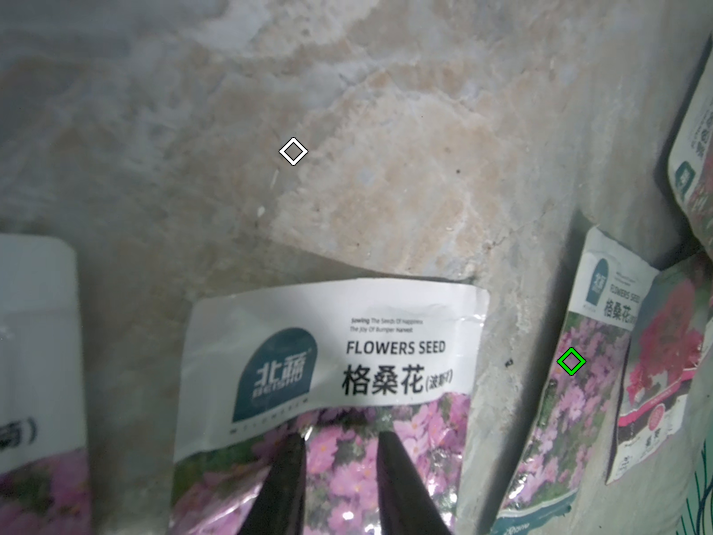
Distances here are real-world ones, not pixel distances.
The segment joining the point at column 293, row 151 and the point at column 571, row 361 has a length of 186 mm.
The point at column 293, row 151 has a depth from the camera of 81 mm.
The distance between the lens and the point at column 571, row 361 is 177 mm.
